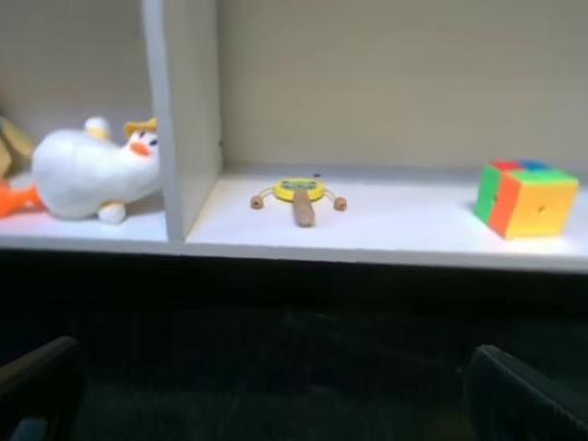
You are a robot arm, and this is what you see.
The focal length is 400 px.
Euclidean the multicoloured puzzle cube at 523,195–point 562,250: 54 mm.
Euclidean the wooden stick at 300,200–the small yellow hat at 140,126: 154 mm.
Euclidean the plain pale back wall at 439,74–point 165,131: 313 mm.
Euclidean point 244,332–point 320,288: 99 mm.
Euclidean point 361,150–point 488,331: 237 mm.
